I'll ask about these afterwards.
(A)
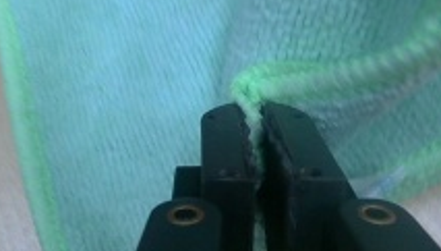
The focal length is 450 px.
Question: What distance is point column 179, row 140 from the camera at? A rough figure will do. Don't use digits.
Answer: Eleven centimetres.

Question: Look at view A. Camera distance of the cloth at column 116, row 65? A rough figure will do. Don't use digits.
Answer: Thirteen centimetres.

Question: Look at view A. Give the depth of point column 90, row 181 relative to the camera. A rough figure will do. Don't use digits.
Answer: Eleven centimetres.

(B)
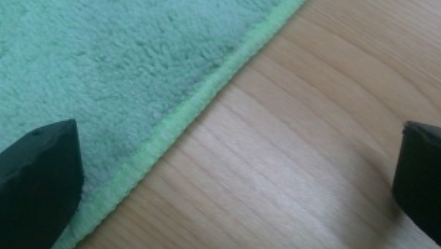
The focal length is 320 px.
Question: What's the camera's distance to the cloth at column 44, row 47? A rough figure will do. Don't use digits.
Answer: Eleven centimetres.

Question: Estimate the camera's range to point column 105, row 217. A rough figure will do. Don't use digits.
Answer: Nine centimetres.

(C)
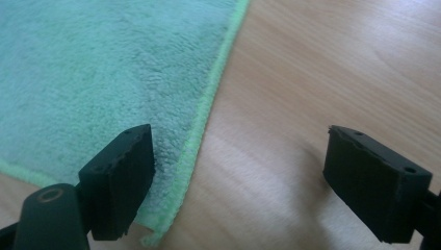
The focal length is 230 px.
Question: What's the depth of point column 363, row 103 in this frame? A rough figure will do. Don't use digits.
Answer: Twelve centimetres.

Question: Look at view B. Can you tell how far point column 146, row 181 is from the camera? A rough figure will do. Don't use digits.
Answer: Ten centimetres.

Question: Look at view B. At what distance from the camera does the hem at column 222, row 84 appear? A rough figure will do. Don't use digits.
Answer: Eleven centimetres.

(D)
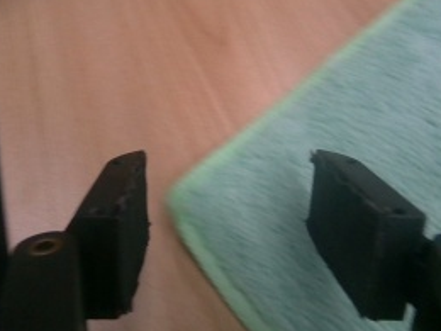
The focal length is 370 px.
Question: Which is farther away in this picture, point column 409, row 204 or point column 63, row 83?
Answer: Point column 63, row 83.

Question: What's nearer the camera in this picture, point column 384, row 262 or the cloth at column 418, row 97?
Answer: Point column 384, row 262.

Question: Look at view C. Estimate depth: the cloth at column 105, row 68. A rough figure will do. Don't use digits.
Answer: Twelve centimetres.

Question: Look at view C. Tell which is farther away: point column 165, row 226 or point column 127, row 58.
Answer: Point column 127, row 58.

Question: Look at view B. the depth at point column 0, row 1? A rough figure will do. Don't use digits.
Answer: Eleven centimetres.

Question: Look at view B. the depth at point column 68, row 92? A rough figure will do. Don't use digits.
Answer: Nine centimetres.

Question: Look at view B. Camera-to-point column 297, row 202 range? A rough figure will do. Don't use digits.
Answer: Ten centimetres.

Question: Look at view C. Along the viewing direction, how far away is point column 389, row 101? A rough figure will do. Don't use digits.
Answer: Twelve centimetres.

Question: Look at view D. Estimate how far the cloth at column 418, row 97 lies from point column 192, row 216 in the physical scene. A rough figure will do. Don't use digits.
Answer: Nine centimetres.

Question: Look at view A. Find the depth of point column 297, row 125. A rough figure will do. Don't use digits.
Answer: Nine centimetres.

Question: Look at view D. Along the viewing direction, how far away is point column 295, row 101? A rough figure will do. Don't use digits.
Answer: Fourteen centimetres.

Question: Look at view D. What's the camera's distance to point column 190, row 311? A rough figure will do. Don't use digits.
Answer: Eleven centimetres.

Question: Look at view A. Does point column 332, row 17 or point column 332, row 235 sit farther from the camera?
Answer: Point column 332, row 17.

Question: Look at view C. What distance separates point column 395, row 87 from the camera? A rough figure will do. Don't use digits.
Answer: Twelve centimetres.

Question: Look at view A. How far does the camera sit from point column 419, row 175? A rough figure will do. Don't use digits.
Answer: Ten centimetres.

